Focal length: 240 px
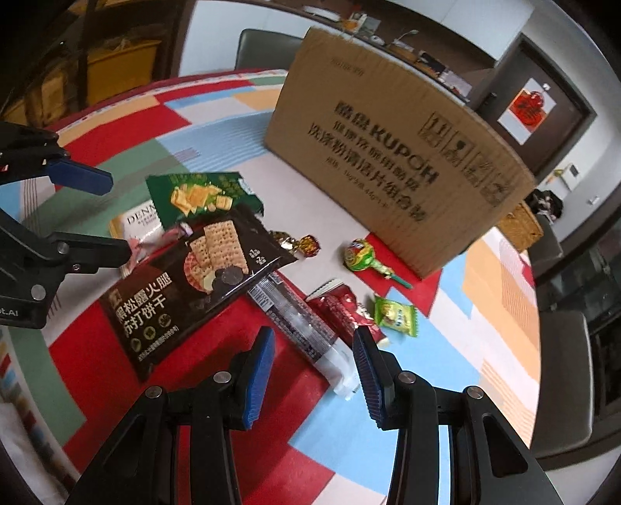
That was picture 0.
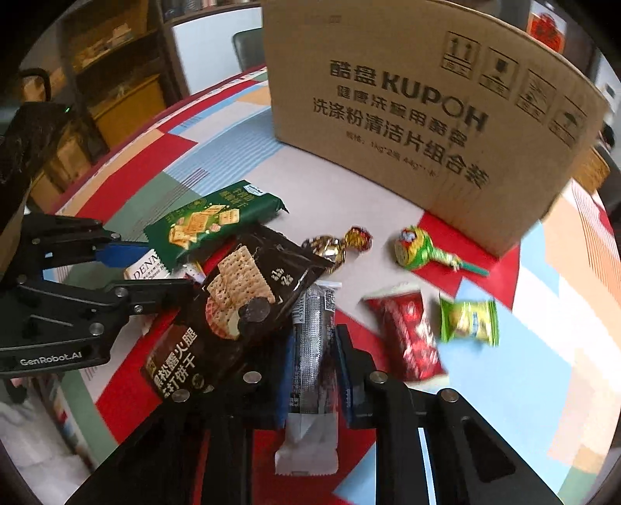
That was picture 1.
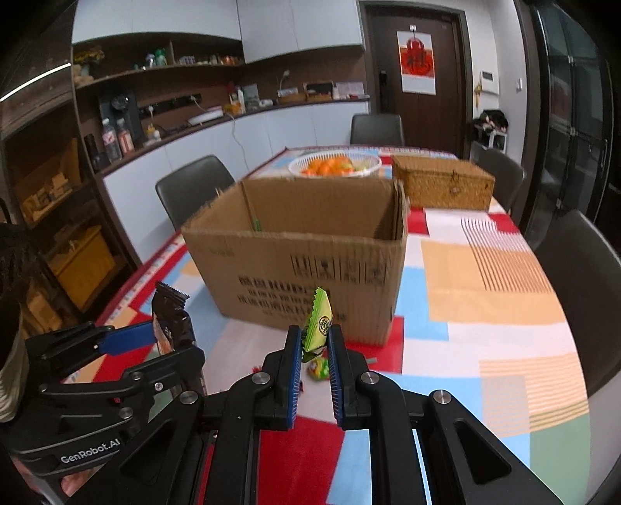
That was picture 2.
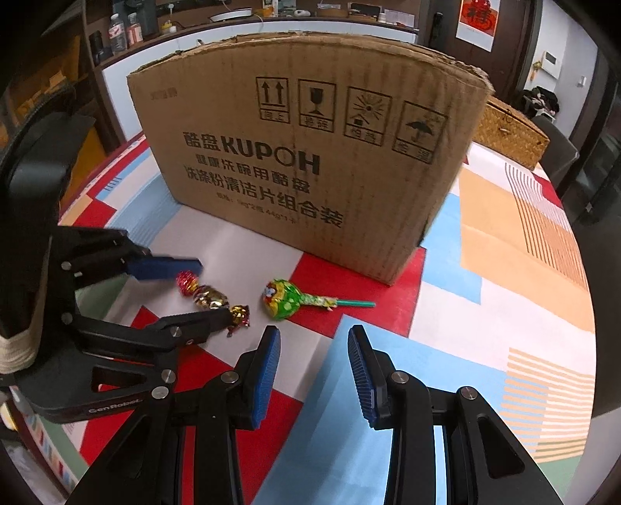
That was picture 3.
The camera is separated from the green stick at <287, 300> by 14.8 centimeters.
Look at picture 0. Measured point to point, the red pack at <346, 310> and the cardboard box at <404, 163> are 12.4 centimeters apart.
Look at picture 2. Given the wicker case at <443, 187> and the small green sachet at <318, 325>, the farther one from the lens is the wicker case.
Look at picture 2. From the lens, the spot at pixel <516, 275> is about 31.4 centimeters away.
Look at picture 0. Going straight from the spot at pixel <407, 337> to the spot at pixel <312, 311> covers 9.1 centimeters.
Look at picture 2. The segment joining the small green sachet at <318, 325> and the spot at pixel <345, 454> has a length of 16.7 centimeters.
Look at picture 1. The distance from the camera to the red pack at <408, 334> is 10.7 centimeters.
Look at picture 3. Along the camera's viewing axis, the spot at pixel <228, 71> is 7.8 centimeters out.
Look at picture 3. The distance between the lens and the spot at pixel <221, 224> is 20.6 centimeters.
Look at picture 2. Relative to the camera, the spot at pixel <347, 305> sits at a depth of 22.8 centimeters.
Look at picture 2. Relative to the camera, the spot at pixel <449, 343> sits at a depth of 25.4 centimeters.
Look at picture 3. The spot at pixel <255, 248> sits 19.2 centimeters from the camera.
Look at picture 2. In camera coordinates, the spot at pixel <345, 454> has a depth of 17.8 centimeters.
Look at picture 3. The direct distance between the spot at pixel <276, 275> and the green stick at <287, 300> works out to 3.8 centimeters.
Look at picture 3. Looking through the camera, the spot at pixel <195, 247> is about 19.3 centimeters away.
